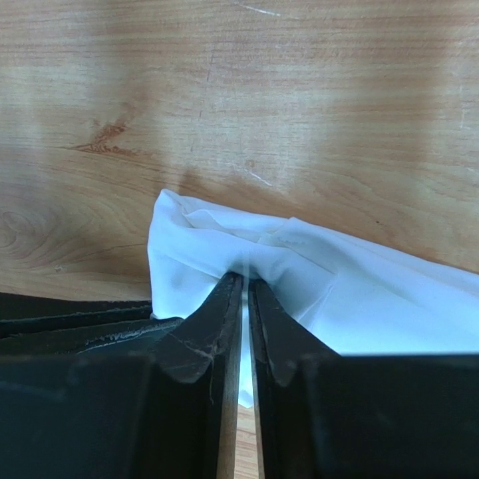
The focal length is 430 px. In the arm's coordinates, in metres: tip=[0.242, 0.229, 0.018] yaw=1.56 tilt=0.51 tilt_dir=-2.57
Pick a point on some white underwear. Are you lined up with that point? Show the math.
White underwear: pixel (440, 309)
Going straight down, the gripper lands at: (253, 278)
Error right in the picture ~ 0.063 m
Error up in the picture ~ -0.001 m
Picture right, in the arm's axes = (cos(yaw), sin(yaw)) = (cos(1.56), sin(1.56)) = (0.011, 1.000)
Picture up, in the arm's axes = (-sin(yaw), cos(yaw)) = (-1.000, 0.011)
Move = error right * picture right + error up * picture up = 0.063 * (0.011, 1.000) + (-0.001) * (-1.000, 0.011) = (0.002, 0.063) m
Goal = tip + move = (0.242, 0.229) + (0.002, 0.063) = (0.244, 0.292) m
Length of the move = sqrt(0.002**2 + 0.063**2) = 0.063 m
Lined up (within 0.02 m)? 0.063 >= 0.02, so no
